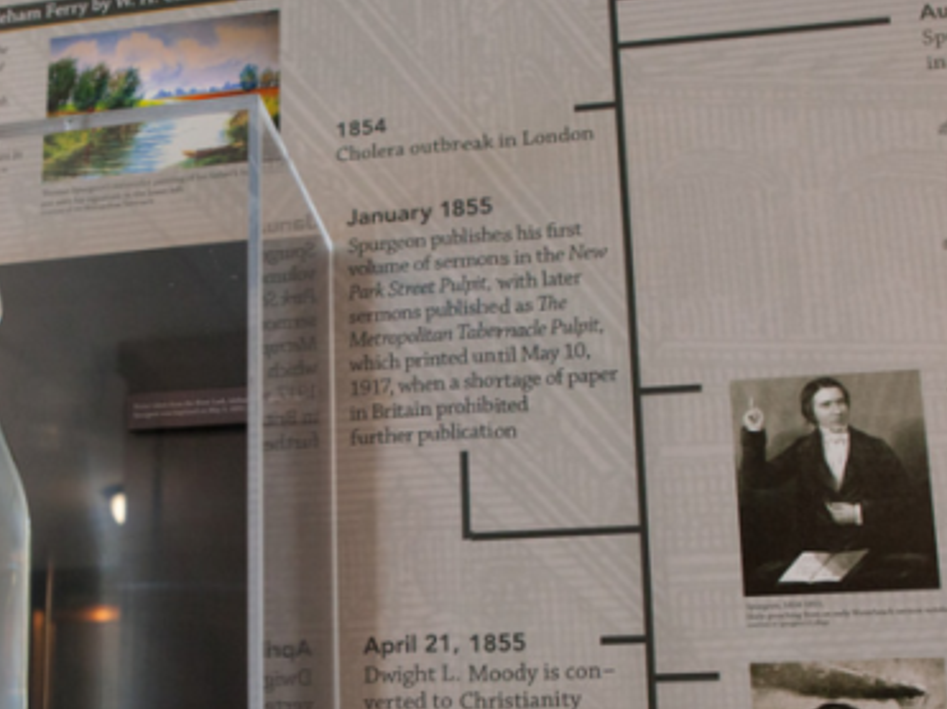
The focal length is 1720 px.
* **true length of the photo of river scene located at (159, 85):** 6 in.
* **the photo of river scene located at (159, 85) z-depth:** 39 in.
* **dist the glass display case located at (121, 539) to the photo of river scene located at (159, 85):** 11 in.
